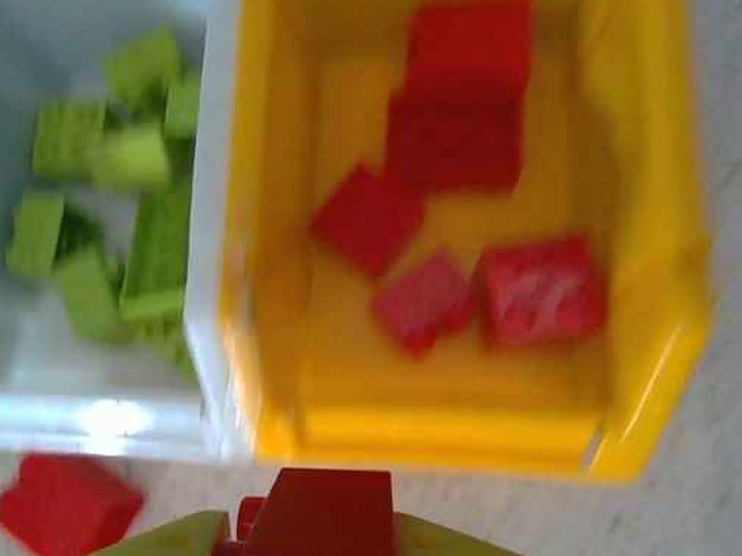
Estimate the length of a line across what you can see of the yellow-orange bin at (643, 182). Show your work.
Physical size ≈ 11.9 cm
Edges: (226, 224), (702, 224)
Size in the image = 702 - 226 = 476 px
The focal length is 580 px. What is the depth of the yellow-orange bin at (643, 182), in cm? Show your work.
Depth = focal length * physical size / size in the image = 580 * 11.9 / 476 = 14.5 cm
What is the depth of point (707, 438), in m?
0.20
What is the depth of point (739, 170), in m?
0.21
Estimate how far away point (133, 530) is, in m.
0.23
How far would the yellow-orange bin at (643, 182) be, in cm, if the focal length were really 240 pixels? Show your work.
Depth = focal length * physical size / size in the image = 240 * 11.9 / 476 = 6.0 cm
